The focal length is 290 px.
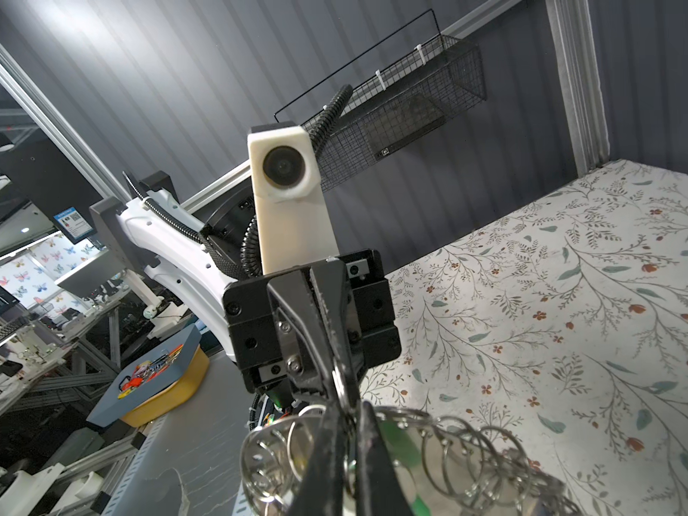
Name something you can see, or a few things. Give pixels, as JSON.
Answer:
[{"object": "keys", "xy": [393, 439]}]

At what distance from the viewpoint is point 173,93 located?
2.042 feet

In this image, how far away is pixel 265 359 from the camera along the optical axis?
0.599ft

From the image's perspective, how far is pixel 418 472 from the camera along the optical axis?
9.5 centimetres

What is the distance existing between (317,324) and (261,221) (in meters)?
0.074

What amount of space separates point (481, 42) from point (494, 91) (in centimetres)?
9.6

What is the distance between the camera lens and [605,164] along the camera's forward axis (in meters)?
0.647

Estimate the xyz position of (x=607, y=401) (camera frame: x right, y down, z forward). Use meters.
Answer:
(0.283, 0.144, 0.305)

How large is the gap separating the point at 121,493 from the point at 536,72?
1.207 metres

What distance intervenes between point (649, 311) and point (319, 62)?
2.164 ft

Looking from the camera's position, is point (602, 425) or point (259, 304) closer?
point (259, 304)

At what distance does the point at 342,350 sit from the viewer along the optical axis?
0.368ft

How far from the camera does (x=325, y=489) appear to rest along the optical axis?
0.062 metres

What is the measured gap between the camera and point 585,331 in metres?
0.372

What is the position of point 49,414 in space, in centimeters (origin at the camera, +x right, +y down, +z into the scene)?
(-256.5, 127.9, 262.7)

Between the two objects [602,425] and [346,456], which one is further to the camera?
[602,425]

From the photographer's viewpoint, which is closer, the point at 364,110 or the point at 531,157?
the point at 364,110

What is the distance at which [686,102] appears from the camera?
44.3cm
